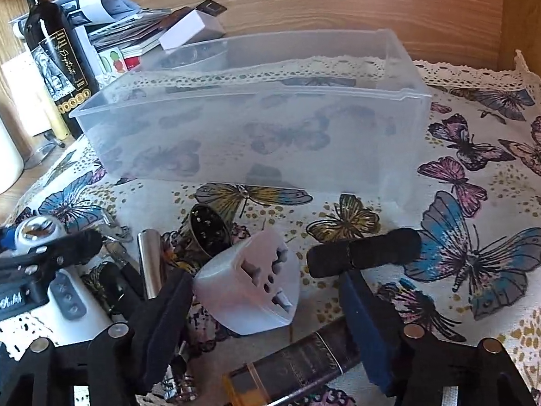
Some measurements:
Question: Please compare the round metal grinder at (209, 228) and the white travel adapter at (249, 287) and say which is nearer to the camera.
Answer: The white travel adapter, I think.

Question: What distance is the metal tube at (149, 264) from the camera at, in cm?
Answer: It's 14.6 cm away.

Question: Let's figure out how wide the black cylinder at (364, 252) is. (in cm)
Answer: Something like 1.5 cm.

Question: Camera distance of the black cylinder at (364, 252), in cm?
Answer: About 13.0 cm from the camera.

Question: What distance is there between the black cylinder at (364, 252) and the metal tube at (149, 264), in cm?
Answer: It comes to 11.3 cm.

